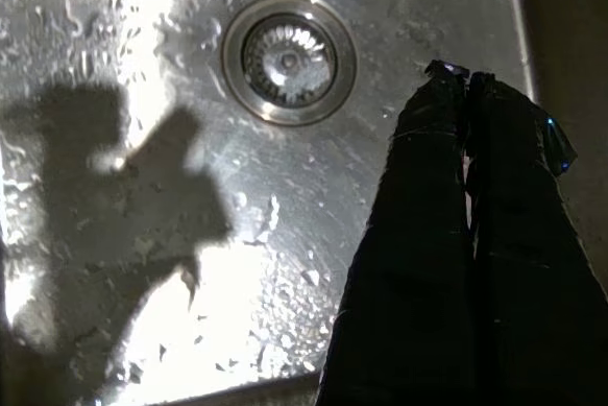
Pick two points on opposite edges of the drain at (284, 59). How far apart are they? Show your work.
Real size ~ 11.4 cm
Edges: (222, 59), (355, 59)
Size in pixels = 355 - 222 = 133 px
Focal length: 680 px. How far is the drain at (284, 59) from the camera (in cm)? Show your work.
Depth = focal length * real size / size in pixels = 680 * 11.4 / 133 = 58.3 cm
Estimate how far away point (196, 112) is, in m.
0.55
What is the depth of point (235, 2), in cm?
56.7
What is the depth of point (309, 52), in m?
0.59
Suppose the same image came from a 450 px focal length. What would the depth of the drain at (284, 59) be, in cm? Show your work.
Depth = focal length * real size / size in pixels = 450 * 11.4 / 133 = 38.6 cm
